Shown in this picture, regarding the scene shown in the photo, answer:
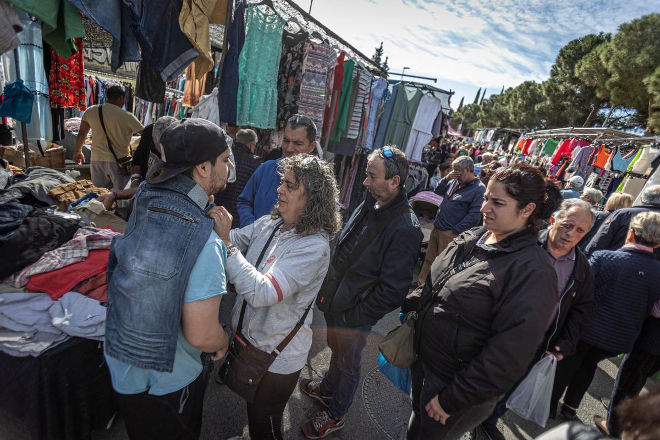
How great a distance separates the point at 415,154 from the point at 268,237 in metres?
5.93

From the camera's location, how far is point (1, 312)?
74.0 inches

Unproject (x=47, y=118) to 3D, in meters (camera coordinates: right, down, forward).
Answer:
(-2.88, -1.03, 3.17)

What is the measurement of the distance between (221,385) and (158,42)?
10.0ft

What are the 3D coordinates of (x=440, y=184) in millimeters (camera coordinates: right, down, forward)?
(2225, -716, 6273)

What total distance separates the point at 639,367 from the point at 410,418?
2602 millimetres

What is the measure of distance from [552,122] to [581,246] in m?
26.4

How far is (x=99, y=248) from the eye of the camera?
231 centimetres

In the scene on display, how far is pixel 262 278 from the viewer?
145 centimetres

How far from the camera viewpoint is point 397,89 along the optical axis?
6500mm

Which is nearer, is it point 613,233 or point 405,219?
point 405,219

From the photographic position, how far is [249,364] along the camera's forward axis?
1662 millimetres

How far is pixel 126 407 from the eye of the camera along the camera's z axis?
1435 mm

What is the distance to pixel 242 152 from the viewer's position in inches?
144

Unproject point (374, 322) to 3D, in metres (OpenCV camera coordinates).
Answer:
(0.33, 0.76, 2.30)

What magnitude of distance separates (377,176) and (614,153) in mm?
10099

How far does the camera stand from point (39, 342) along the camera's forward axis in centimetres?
187

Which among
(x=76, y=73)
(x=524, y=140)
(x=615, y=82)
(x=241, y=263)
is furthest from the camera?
(x=524, y=140)

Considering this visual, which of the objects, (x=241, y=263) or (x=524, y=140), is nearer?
(x=241, y=263)

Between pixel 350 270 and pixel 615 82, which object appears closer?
pixel 350 270

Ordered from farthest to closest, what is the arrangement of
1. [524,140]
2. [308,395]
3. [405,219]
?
[524,140], [308,395], [405,219]

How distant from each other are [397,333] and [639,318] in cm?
239

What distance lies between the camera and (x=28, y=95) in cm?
282
